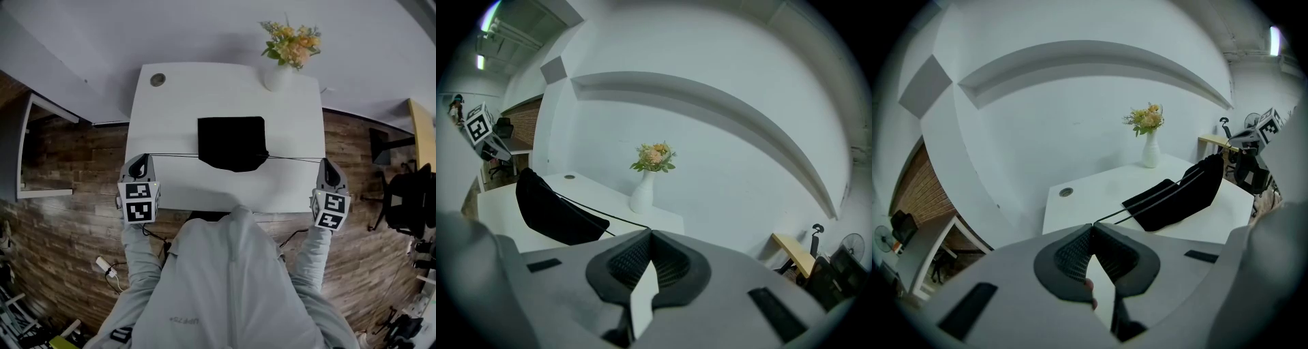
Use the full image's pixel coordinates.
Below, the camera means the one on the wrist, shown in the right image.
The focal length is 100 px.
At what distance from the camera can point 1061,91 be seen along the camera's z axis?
0.492m

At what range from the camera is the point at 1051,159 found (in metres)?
0.635

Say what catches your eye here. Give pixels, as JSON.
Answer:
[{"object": "cords", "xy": [1144, 200]}, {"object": "bag", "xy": [1178, 198]}]

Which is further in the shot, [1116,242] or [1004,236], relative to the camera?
[1004,236]

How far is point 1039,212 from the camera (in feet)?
2.487

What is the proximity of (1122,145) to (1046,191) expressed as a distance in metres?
0.649

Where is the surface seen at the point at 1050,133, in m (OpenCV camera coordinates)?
(-0.238, -0.241, 0.571)

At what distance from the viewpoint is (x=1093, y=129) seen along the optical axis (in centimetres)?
63.2

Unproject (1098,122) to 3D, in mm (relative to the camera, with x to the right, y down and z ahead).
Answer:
(51, -331, 624)

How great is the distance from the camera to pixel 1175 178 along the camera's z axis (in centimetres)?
38.3

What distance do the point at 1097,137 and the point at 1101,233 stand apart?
2.124 feet

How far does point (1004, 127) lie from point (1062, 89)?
400 millimetres

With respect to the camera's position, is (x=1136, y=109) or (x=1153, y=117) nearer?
(x=1153, y=117)

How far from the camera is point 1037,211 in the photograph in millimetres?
751

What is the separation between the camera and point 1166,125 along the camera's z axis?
0.779m

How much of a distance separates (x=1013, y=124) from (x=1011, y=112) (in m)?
0.071

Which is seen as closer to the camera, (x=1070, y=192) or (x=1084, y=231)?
(x=1084, y=231)

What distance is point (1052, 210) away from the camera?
1.224 feet
